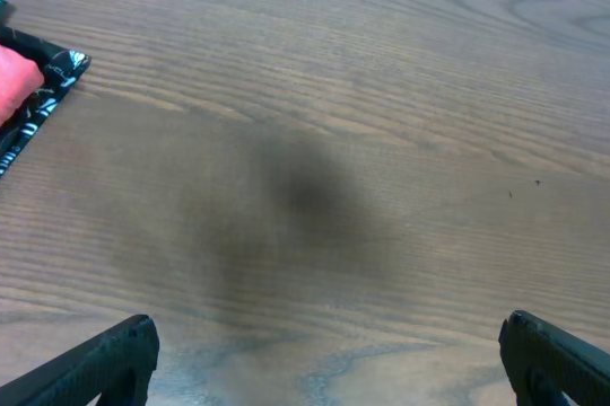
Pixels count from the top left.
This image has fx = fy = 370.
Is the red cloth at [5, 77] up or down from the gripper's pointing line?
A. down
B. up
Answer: B
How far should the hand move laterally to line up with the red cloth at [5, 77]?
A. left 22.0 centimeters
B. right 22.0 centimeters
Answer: A
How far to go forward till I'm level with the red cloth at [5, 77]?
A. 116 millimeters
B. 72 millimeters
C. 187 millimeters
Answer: C
